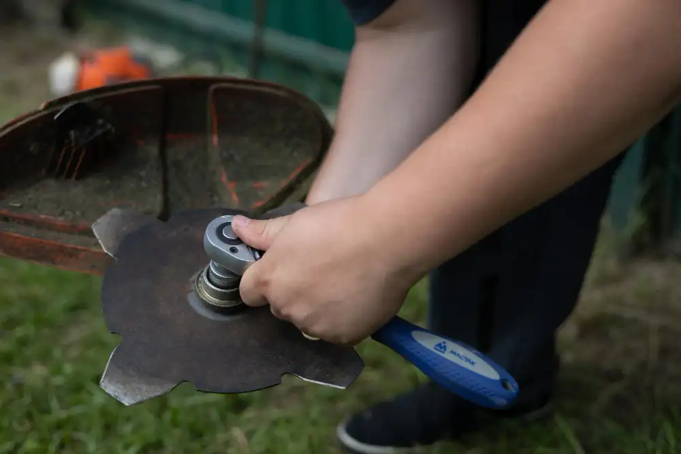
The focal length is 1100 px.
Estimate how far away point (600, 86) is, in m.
0.656
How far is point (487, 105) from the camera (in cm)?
67.9
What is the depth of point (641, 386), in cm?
114.8
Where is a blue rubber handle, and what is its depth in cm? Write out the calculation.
Position in the image: (450, 364)
Edges: (382, 327), (514, 398)
Apparent size = sqrt((514 - 382)^2 + (398 - 327)^2) = 150 px
Actual size ≈ 10.5 cm
Distance = focal length * actual size / apparent size = 1100 * 10.5 / 150 = 77.0 cm
